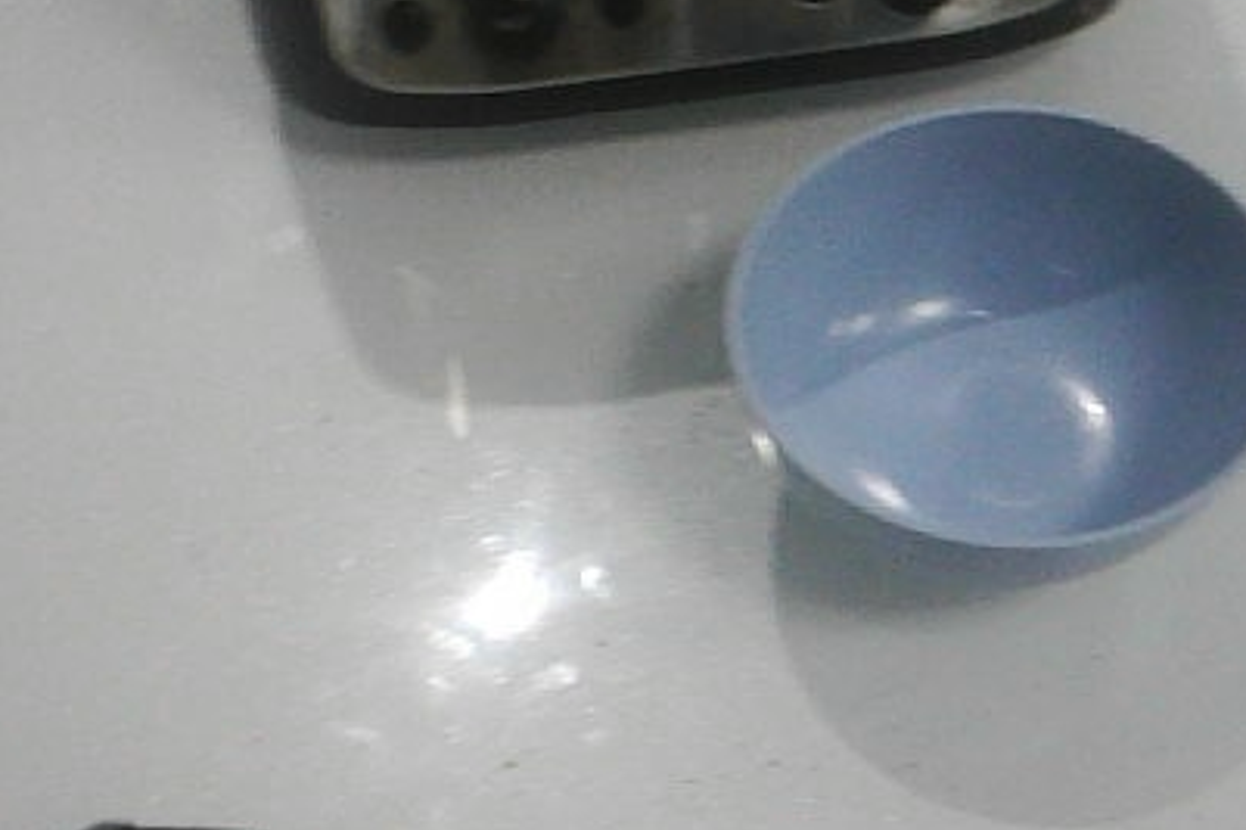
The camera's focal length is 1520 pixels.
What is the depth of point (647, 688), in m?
0.379
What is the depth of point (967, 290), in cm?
42.4
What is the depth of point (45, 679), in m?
0.384
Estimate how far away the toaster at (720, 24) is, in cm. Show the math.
Physical size: about 23.8 cm
Endpoints: (262, 24), (1076, 24)
Size in the image = 1076 - 262 = 814 px
Distance = focal length * physical size / size in the image = 1520 * 23.8 / 814 = 44.4 cm
